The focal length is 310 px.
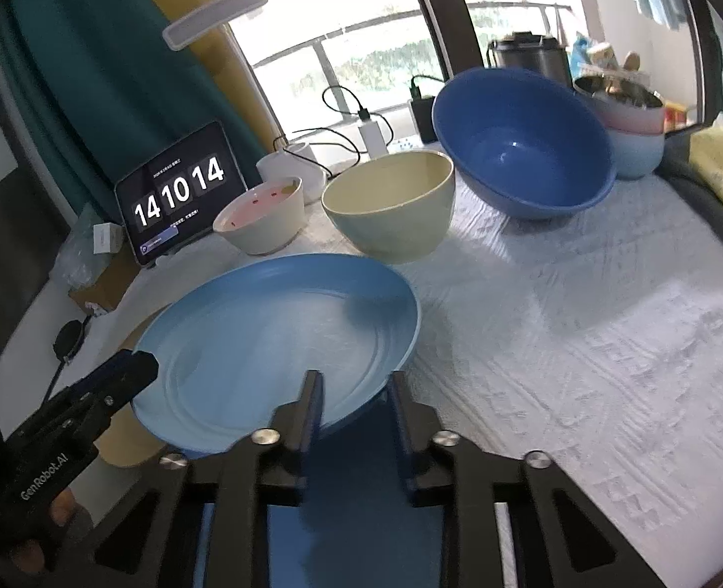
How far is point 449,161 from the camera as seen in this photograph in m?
0.237

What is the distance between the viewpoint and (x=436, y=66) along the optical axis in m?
1.513

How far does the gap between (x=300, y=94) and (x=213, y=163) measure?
1619mm

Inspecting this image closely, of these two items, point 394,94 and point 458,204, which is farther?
point 394,94

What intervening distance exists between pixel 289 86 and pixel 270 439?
2.086m

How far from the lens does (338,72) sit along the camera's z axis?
5.097 ft

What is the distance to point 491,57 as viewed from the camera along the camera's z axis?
24.0cm

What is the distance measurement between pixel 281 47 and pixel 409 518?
2.121 metres

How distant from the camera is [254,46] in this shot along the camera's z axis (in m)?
1.357

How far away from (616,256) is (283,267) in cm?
27.6

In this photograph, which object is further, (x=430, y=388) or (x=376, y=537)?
(x=430, y=388)

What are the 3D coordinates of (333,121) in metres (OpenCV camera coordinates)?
(-0.182, -1.138, 1.802)

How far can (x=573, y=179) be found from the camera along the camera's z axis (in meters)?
0.222

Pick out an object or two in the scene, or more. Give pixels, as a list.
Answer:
- light blue plate (278, 342)

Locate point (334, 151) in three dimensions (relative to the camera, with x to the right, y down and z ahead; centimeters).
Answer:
(-4.6, -24.4, 48.4)

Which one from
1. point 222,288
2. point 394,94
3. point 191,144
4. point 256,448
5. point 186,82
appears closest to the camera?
point 256,448

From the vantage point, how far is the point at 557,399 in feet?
0.460

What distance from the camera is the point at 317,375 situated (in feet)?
0.371
